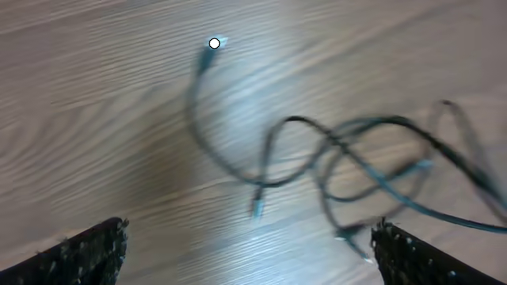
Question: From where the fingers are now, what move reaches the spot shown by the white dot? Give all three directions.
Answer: left by 44 mm, up by 46 mm and forward by 231 mm

